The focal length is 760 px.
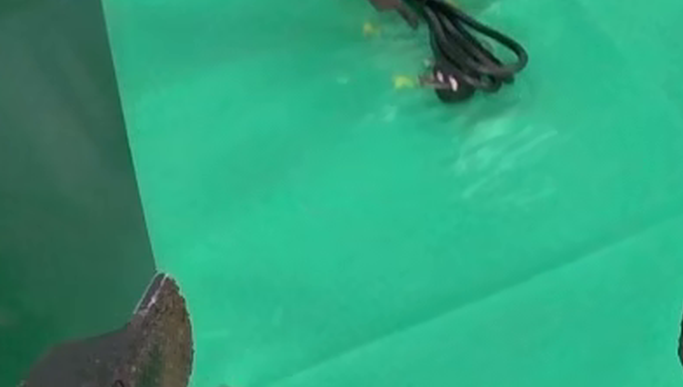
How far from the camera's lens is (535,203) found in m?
0.45

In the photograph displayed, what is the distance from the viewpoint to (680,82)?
1.609 feet

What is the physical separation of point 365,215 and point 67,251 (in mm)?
1123

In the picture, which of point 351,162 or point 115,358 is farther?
point 351,162

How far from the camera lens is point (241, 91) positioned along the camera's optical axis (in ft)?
1.81

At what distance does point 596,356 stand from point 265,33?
1.126 feet

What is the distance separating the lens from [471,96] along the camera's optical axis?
0.51m

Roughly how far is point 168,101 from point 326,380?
255 mm

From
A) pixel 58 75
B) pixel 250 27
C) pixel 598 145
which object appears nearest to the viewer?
pixel 598 145

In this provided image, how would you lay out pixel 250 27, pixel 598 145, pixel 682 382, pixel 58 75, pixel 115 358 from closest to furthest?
1. pixel 115 358
2. pixel 682 382
3. pixel 598 145
4. pixel 250 27
5. pixel 58 75

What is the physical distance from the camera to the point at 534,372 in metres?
0.38

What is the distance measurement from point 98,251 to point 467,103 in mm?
1091

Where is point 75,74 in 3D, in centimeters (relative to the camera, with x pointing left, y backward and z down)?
(60.1, -178.6, -26.8)

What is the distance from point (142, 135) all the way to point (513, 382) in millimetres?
310

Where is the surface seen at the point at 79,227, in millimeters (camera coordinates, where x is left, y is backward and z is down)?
(501, -1486, 68)

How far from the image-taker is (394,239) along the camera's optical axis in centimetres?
45.1

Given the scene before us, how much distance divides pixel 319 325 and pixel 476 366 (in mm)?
91

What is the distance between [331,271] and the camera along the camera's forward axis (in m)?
0.44

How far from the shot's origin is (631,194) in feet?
1.45

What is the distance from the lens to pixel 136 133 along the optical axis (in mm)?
544

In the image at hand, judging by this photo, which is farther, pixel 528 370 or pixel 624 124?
pixel 624 124

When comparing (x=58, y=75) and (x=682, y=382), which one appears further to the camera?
(x=58, y=75)

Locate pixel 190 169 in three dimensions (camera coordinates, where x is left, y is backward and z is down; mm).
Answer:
(99, -514, -15)
